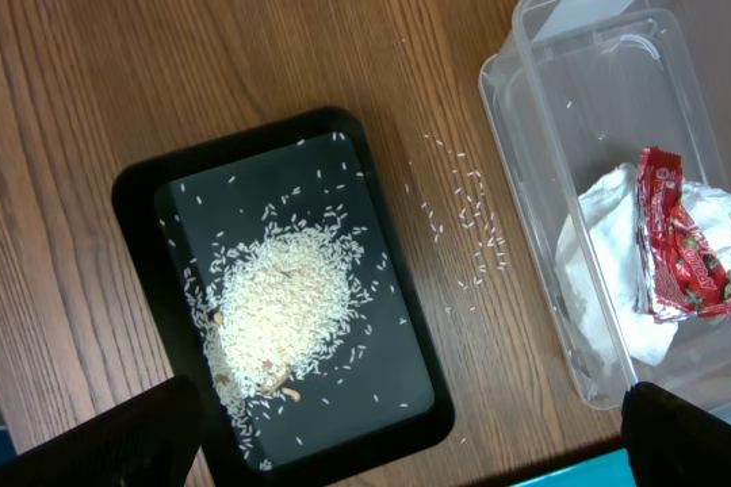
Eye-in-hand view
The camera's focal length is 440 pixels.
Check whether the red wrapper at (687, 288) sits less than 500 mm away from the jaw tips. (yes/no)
Yes
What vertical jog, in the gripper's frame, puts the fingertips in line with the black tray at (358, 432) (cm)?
23.1 down
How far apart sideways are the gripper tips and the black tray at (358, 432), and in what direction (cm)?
4.9 to the left
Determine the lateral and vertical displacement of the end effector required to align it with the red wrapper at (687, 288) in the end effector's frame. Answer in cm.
20.6 to the right and 10.3 down
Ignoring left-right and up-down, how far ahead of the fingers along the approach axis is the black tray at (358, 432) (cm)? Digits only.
19.1
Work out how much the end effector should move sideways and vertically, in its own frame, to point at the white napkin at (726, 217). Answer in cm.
24.5 to the right and 5.9 down
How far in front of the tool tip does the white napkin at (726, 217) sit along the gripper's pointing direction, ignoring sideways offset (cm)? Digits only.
24.9
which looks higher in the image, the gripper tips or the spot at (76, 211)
The spot at (76, 211)
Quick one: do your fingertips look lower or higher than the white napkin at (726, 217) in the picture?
Lower
